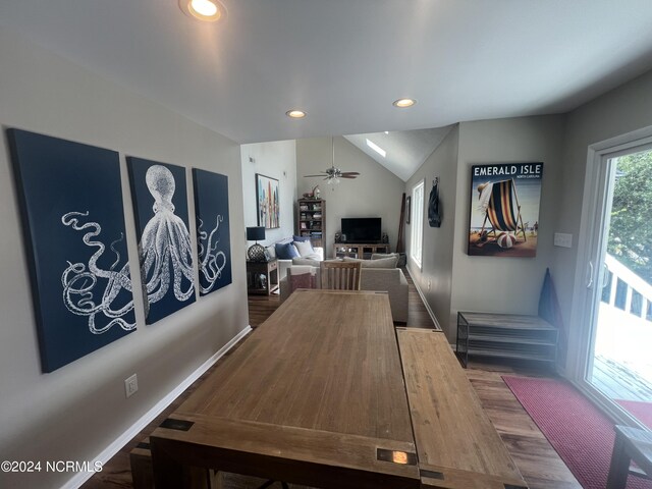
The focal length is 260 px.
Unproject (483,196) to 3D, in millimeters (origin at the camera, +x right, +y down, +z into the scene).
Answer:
(1453, -447, 2377)

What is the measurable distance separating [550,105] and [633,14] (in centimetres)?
107

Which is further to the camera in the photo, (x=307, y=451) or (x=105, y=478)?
(x=105, y=478)

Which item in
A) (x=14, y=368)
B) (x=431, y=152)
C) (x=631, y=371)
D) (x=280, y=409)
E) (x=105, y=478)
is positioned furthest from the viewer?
(x=431, y=152)

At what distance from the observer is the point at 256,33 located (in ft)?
3.76

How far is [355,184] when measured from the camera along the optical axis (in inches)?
295

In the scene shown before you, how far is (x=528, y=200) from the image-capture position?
7.62 feet

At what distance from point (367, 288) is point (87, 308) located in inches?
108

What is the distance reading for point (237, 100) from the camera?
5.97 ft

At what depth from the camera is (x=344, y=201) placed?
7605mm

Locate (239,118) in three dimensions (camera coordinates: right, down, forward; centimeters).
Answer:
(-73, -106, 217)

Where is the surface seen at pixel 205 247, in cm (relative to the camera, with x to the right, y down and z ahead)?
(-108, 2, 230)

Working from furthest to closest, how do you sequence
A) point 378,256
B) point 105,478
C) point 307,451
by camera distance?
point 378,256
point 105,478
point 307,451

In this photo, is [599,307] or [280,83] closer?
[280,83]

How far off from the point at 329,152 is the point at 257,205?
343 centimetres

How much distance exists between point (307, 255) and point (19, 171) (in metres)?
5.22

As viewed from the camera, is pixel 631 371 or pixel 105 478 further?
pixel 631 371

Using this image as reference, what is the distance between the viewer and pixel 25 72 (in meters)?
1.16

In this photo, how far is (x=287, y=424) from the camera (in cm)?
83

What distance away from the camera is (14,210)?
3.70 ft

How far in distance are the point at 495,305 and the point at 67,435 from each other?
3.23 m

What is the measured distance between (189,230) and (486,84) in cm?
240

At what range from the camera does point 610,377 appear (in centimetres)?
191
